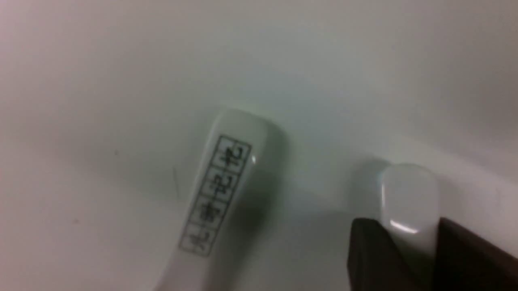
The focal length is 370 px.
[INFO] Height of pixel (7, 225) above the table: 0 inches
